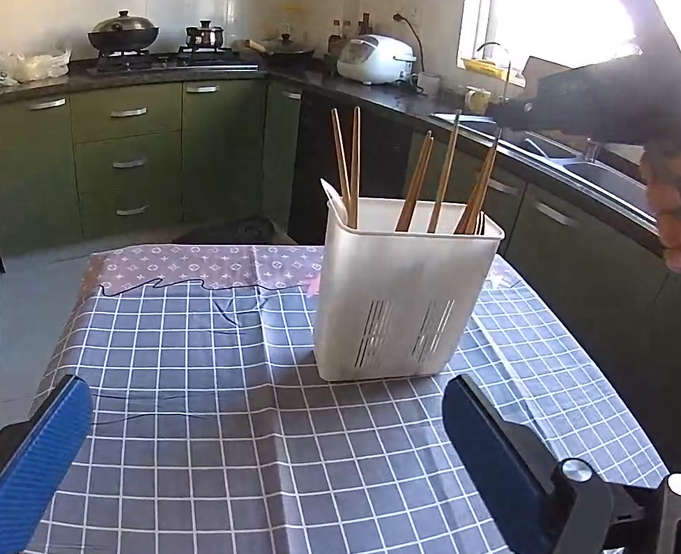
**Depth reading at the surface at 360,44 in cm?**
159.5

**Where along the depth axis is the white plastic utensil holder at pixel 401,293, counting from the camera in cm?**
34.5

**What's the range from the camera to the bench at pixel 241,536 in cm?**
25.0

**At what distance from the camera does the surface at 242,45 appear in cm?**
198.8

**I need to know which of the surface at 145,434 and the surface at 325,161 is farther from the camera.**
surface at 325,161

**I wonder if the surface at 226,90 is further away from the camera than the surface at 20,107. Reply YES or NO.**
YES

